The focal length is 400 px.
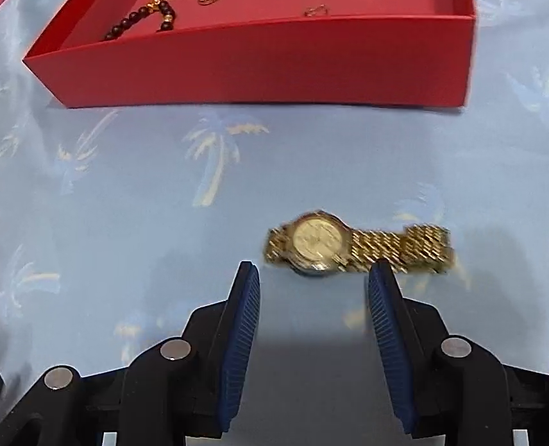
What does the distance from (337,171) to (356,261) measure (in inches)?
1.62

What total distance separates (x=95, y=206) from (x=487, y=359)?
0.172m

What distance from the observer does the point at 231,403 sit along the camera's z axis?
0.264 ft

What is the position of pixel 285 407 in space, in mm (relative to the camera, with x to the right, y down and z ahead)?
(2, 58, 116)

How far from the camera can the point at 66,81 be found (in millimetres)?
201

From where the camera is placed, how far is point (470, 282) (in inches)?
4.77

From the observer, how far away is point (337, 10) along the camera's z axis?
19.7cm

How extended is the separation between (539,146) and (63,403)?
0.182 meters

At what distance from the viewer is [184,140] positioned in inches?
7.31

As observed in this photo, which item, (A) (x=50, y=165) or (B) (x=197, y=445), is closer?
(B) (x=197, y=445)

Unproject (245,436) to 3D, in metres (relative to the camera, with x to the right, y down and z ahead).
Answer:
(-0.011, 0.068, 0.113)

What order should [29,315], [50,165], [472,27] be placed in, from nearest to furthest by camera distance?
[472,27] < [29,315] < [50,165]

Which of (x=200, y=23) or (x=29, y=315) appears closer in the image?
(x=29, y=315)

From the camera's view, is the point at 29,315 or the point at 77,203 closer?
the point at 29,315

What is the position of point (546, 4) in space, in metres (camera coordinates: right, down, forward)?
(0.160, -0.126, 0.168)

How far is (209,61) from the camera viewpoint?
160 mm

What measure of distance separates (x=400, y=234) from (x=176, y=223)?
89mm

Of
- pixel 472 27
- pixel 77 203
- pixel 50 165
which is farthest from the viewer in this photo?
pixel 50 165

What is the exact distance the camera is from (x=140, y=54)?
164 mm

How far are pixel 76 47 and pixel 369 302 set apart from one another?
0.592 ft

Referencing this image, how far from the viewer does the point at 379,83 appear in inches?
5.90

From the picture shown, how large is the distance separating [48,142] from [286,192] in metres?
0.162

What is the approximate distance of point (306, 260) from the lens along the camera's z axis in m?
0.133
